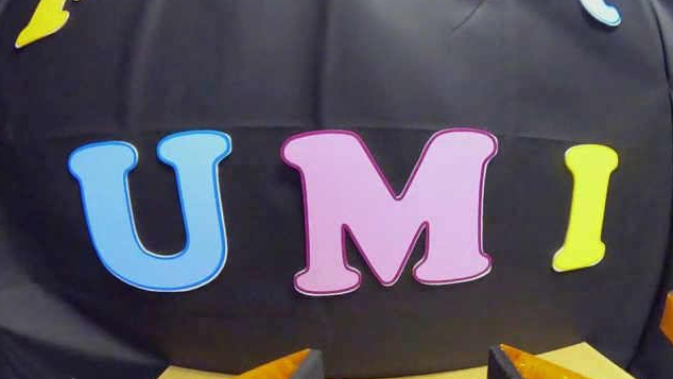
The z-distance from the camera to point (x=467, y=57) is 52.1 cm.
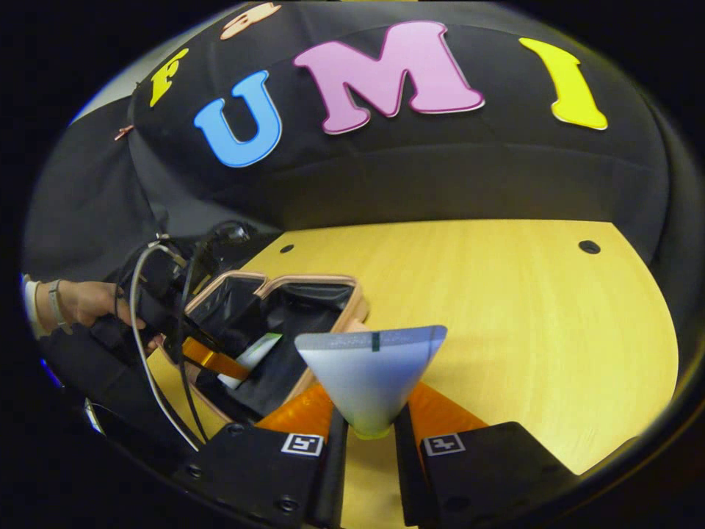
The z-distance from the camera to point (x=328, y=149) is 50.6 cm.
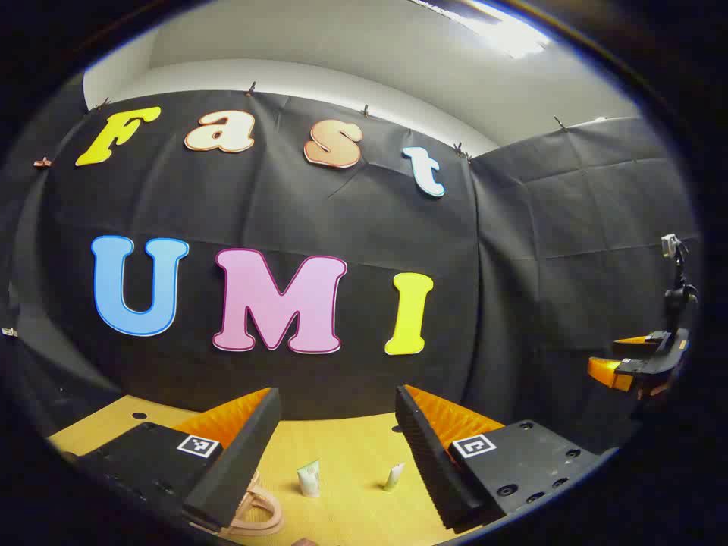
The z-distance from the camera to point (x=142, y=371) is 48.1 cm.
